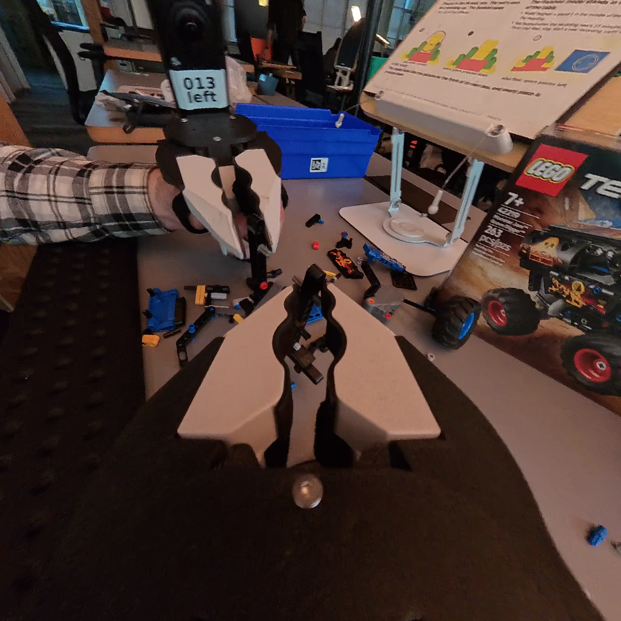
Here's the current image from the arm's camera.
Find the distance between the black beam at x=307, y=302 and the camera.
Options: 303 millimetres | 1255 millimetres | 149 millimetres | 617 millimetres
149 millimetres
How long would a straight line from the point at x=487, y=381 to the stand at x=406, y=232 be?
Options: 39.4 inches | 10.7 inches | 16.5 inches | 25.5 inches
10.7 inches
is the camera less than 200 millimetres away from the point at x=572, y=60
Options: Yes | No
No
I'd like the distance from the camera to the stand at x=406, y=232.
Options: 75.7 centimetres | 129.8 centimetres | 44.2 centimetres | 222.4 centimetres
44.2 centimetres
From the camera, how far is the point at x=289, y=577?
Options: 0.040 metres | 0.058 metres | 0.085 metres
0.040 metres
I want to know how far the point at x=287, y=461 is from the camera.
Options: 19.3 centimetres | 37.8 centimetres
19.3 centimetres
